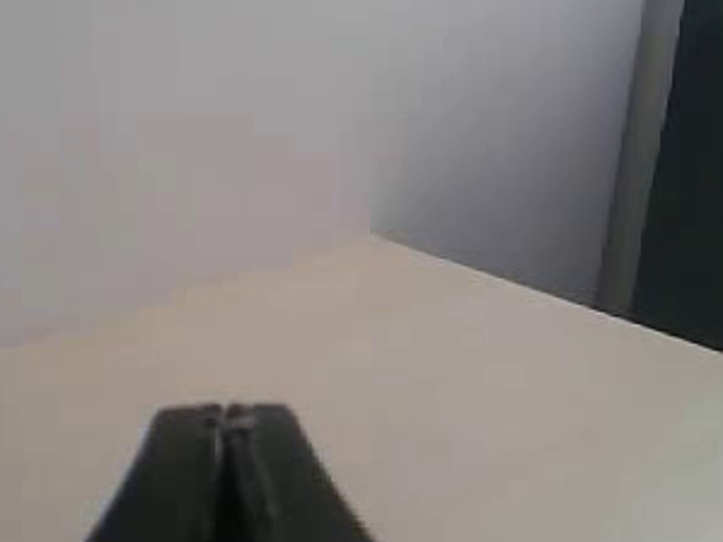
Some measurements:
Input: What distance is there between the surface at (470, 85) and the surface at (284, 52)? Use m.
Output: 0.312 meters.
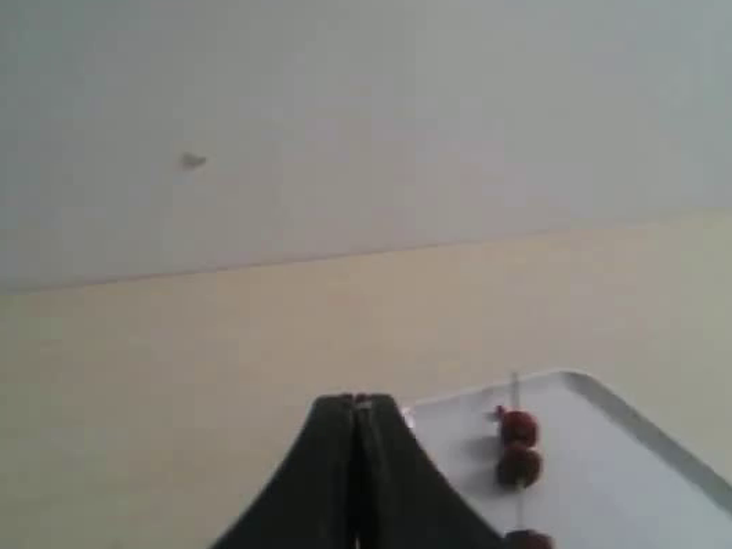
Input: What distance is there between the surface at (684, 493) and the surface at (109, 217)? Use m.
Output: 0.520 meters.
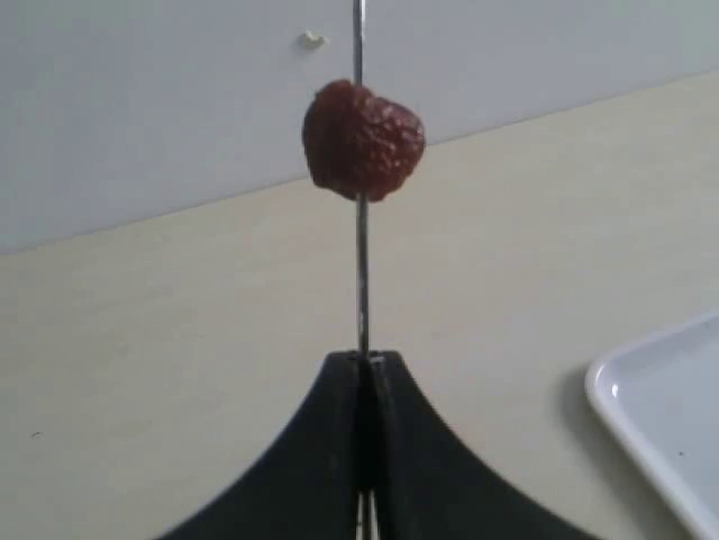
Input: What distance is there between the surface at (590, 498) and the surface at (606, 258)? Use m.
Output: 0.180 meters.
